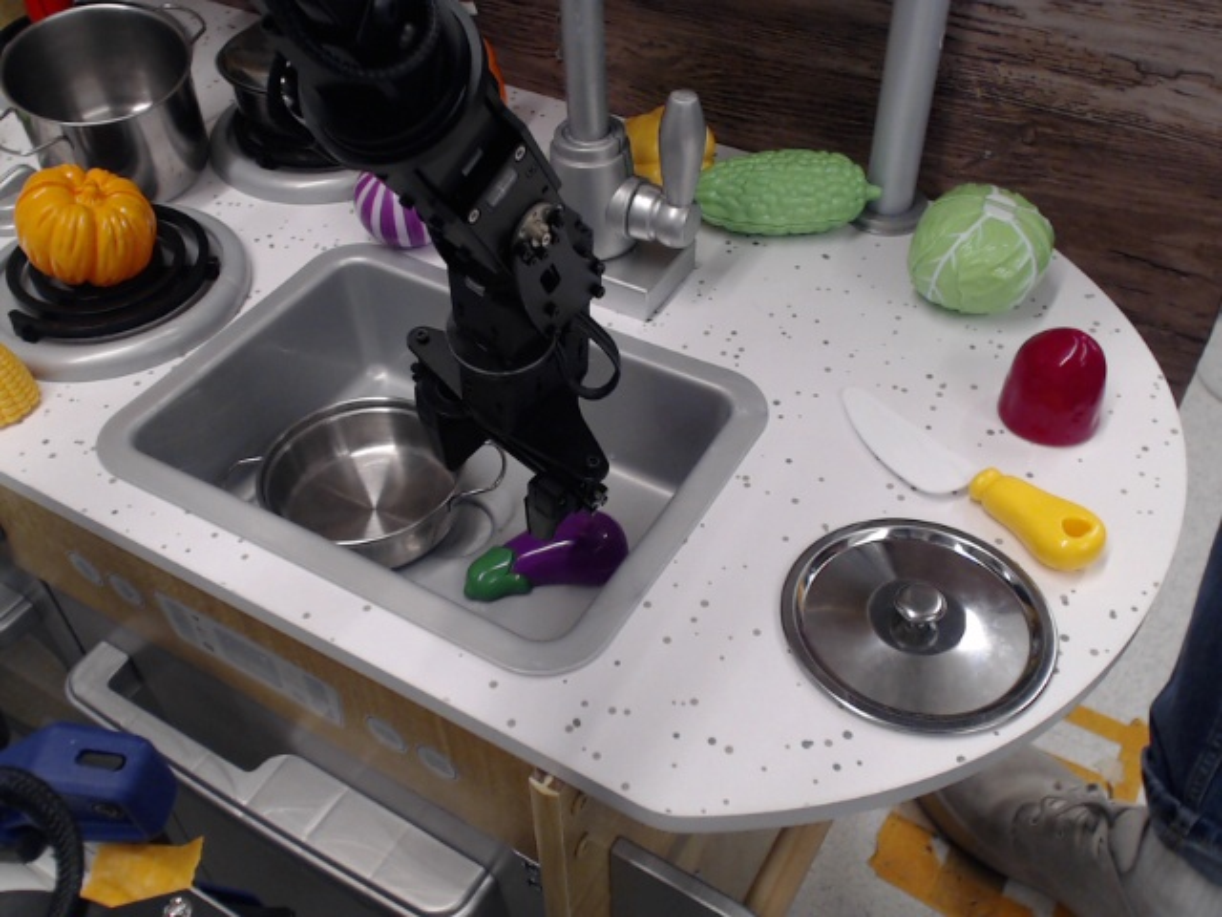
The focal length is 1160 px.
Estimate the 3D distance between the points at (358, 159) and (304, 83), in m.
0.02
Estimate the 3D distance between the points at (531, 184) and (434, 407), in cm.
15.4
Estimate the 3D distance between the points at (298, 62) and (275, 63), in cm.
0.8
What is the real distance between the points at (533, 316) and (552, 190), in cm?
4.6
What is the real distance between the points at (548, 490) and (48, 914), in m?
0.23
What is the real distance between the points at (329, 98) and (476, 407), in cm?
18.8
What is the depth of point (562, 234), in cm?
36.3
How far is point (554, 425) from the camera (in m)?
0.45
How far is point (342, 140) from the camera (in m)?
0.28
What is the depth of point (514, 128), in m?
0.32
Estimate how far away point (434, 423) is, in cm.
48.0
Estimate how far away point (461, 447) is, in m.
0.51
